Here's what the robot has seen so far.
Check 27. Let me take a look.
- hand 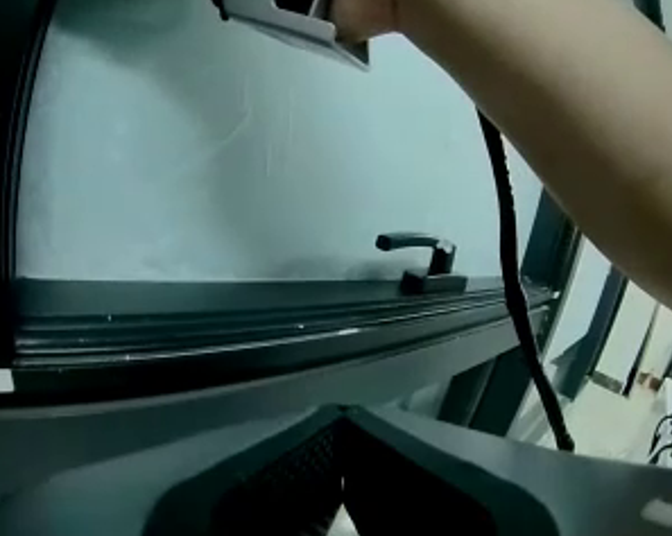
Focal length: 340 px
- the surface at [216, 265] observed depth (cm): 27.1
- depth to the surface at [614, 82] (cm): 8.9
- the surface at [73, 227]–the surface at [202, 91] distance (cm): 13.1
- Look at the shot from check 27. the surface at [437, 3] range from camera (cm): 10.3
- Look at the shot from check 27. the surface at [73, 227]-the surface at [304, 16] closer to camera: surface at [304, 16]
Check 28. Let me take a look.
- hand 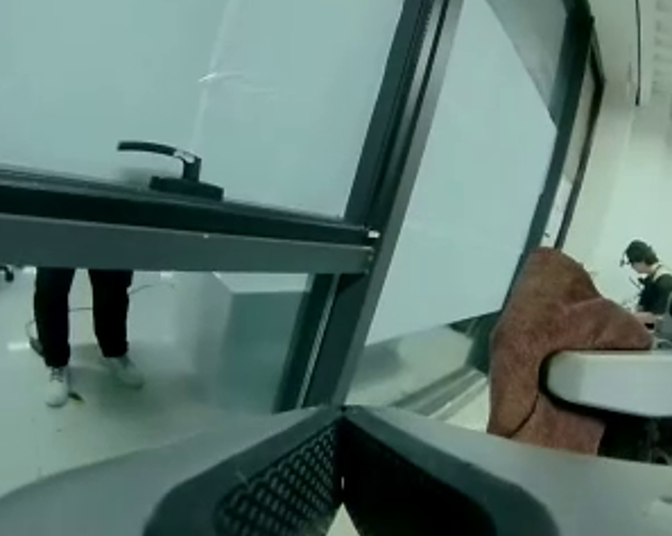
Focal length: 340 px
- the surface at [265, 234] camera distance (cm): 60.7
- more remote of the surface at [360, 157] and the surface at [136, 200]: surface at [360, 157]
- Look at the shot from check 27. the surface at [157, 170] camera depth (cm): 22.1
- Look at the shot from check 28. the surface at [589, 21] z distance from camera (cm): 162.5
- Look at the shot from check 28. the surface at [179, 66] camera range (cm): 45.5
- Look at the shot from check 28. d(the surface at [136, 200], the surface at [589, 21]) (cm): 277.5
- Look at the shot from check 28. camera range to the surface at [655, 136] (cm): 239.0
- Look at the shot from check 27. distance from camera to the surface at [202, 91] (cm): 22.1
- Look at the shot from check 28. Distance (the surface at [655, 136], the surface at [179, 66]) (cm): 392.7
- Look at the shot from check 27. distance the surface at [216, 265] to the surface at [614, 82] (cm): 27.4
